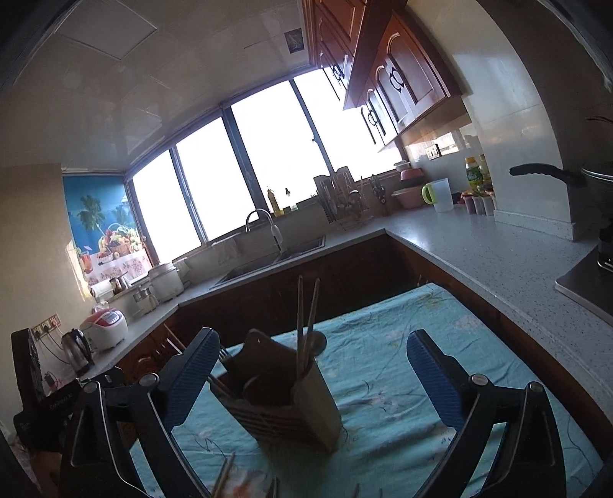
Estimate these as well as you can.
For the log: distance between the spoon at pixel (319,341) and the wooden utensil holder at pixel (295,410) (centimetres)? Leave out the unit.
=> 8.8
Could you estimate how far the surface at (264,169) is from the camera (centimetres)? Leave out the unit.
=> 186.5
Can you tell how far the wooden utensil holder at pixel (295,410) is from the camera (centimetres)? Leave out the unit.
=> 22.1
